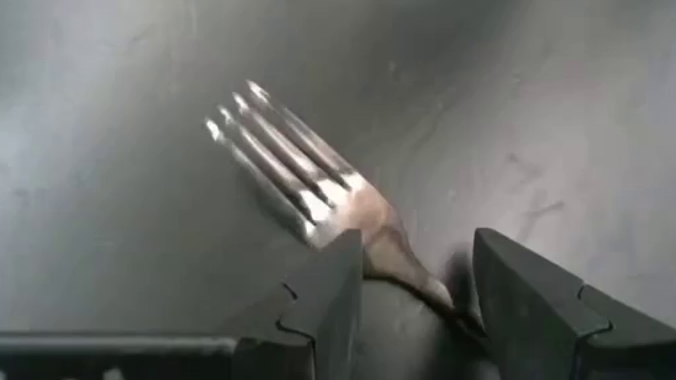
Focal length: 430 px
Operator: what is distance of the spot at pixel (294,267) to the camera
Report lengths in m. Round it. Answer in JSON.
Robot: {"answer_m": 0.12}
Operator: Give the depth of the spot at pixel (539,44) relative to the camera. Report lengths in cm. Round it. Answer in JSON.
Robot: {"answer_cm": 15}
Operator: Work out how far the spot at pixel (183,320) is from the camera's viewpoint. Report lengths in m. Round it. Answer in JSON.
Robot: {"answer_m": 0.12}
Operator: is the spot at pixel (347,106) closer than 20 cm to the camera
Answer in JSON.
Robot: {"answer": true}
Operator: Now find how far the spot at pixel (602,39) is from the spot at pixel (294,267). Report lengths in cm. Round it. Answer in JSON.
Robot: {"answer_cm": 14}
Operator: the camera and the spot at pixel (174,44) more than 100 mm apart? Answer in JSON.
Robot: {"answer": true}
